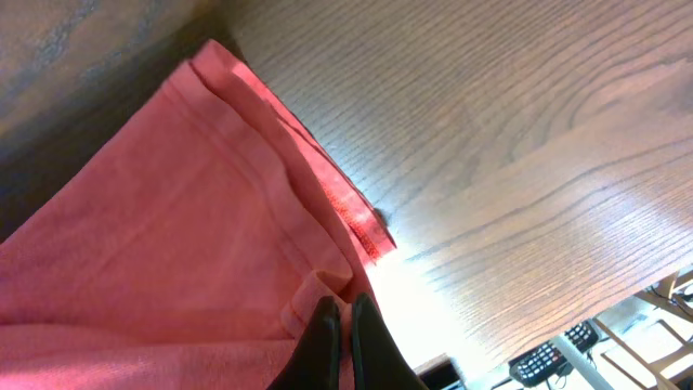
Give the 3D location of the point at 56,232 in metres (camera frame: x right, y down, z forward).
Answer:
(-0.162, 0.022, 0.197)

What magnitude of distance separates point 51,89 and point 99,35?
37mm

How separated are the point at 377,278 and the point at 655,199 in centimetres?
27.4

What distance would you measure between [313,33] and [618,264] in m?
0.39

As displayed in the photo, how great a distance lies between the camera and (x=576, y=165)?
10.97 inches

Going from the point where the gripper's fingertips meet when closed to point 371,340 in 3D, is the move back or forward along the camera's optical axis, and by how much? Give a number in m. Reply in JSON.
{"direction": "back", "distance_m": 0.027}

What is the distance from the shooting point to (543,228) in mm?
306

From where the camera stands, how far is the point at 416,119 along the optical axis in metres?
0.23

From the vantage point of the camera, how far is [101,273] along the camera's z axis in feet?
0.68

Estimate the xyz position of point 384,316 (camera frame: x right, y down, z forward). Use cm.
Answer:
(3.7, 11.1, 31.4)

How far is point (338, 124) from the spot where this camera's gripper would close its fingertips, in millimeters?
142

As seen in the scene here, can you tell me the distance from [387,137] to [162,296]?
0.562 ft

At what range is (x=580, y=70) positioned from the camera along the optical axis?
0.24 meters

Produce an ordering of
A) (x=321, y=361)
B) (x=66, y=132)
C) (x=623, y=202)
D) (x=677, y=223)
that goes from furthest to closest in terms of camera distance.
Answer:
1. (x=677, y=223)
2. (x=623, y=202)
3. (x=66, y=132)
4. (x=321, y=361)

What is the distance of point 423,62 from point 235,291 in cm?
18.0

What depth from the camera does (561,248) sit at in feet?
1.07

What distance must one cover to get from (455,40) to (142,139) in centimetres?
18.5

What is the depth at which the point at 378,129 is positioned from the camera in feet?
0.73

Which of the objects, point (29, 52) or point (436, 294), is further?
point (436, 294)

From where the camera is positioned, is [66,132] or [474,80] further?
[474,80]

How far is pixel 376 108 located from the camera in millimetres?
215

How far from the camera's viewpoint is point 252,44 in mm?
181

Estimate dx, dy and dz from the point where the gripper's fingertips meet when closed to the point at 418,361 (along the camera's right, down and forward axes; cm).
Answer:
(7.8, 13.8, 26.7)

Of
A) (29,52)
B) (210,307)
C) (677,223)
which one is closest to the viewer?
(29,52)

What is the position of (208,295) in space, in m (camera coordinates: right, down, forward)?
(-0.083, 0.063, 0.216)

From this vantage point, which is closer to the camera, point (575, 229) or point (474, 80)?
point (474, 80)

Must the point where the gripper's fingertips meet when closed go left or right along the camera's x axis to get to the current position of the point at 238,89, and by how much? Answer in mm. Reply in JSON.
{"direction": "left", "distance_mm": 55}
